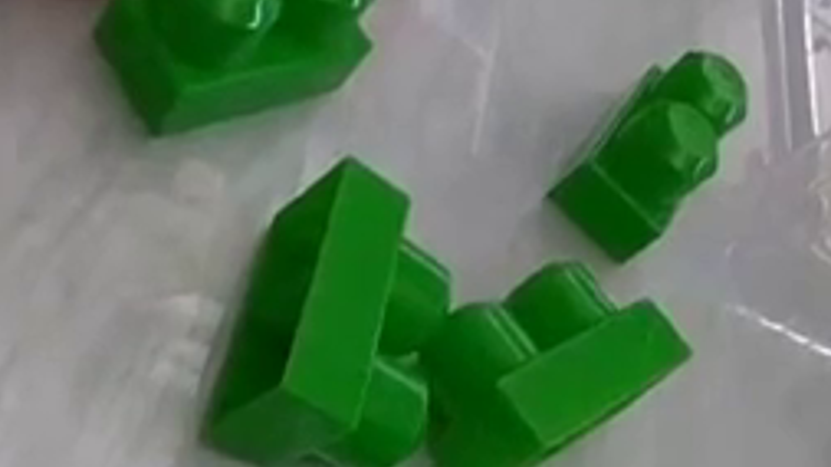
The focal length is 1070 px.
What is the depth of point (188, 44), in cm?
24.1
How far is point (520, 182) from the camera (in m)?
0.312
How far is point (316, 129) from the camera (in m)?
0.280
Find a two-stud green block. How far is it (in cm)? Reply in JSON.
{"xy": [648, 159], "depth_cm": 29.6}
